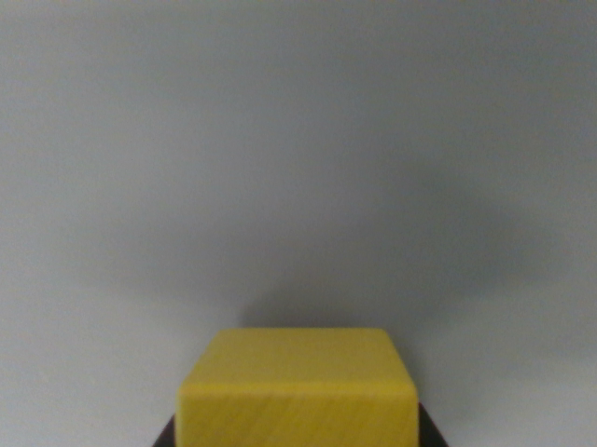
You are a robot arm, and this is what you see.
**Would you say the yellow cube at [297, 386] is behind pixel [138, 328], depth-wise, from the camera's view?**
no

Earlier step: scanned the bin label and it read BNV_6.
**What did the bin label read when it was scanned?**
The bin label read BNV_6.

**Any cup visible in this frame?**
No, no cup.

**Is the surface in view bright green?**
No, it's grey.

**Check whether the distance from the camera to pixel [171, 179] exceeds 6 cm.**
yes

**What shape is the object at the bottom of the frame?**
Boxy, like a block

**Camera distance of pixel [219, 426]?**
9.5 cm

